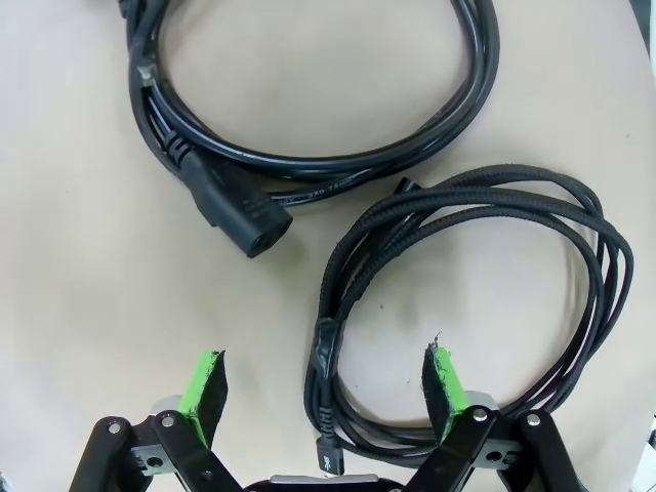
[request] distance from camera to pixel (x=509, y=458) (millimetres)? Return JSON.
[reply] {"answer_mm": 90}
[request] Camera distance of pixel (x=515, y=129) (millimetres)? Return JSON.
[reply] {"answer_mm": 154}
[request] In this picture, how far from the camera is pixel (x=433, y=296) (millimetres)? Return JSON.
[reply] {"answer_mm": 172}
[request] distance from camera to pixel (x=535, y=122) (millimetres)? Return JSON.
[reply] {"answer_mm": 153}
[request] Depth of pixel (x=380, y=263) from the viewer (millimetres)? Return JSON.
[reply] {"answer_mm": 153}
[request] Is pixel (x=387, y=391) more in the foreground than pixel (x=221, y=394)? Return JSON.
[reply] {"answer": false}
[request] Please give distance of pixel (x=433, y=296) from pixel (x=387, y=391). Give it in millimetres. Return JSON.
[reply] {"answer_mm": 56}
